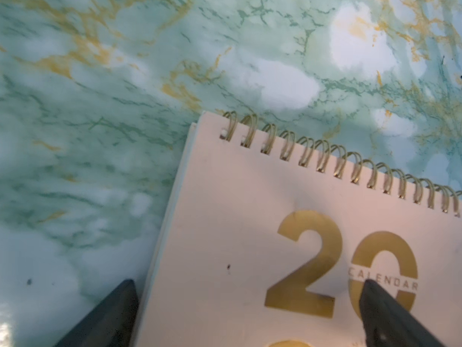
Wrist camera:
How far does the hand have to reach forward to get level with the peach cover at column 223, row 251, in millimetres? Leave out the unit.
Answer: 7
